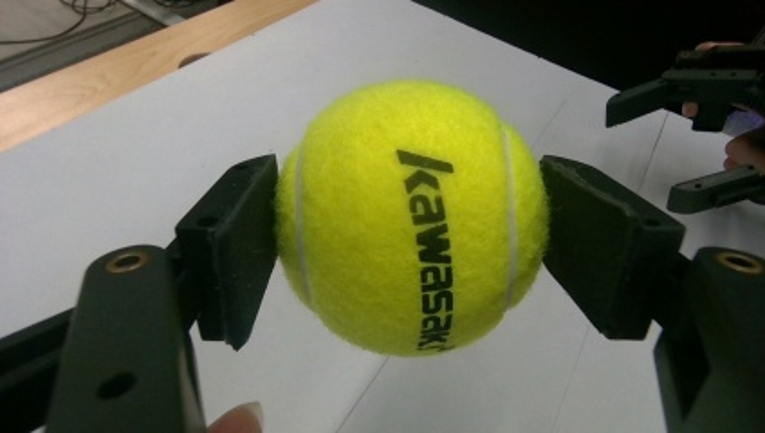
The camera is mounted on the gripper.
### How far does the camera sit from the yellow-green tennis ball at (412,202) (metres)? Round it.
0.06 m.

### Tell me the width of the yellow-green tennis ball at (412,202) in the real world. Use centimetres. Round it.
5 cm.

